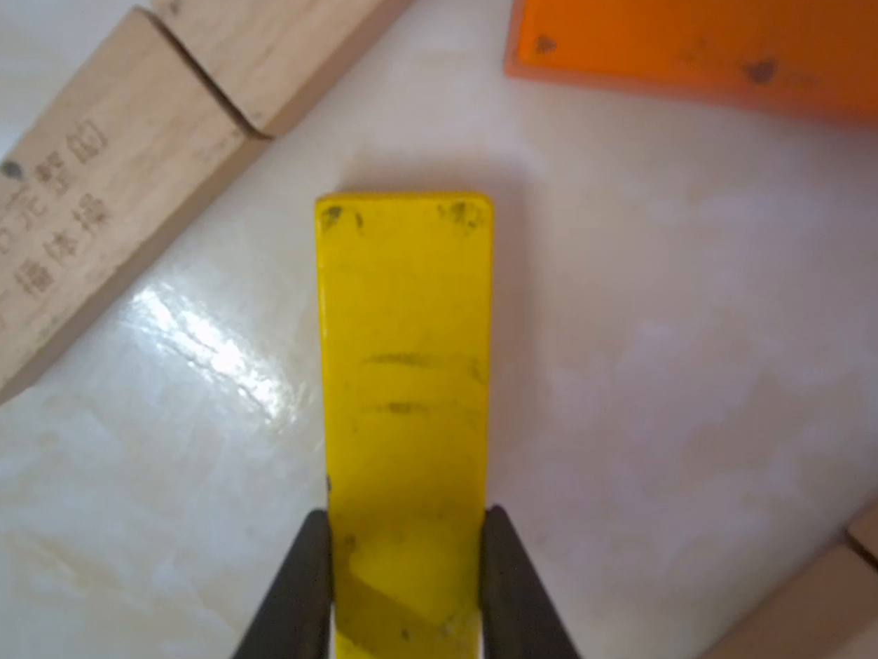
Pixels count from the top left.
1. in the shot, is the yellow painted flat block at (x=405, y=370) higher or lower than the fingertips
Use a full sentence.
The yellow painted flat block at (x=405, y=370) is higher in the shot.
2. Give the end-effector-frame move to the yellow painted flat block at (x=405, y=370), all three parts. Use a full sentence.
Move 0.1 centimetres to the right, 3.7 centimetres up and 0.2 centimetres forward.
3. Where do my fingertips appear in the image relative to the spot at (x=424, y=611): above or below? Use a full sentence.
In the image, the fingertips are above the spot at (x=424, y=611).
